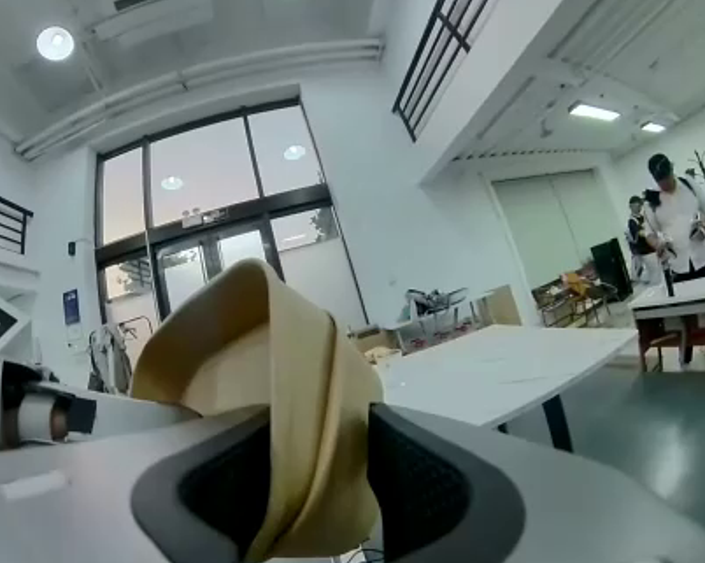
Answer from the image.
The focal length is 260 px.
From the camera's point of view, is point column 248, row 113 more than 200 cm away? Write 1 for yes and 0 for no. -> 1
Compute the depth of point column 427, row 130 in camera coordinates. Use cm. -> 282.6 cm
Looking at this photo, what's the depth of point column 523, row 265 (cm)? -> 363.1 cm
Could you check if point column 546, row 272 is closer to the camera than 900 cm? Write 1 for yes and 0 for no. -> 1
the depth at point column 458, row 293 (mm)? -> 2772 mm
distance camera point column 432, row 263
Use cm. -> 332.1 cm
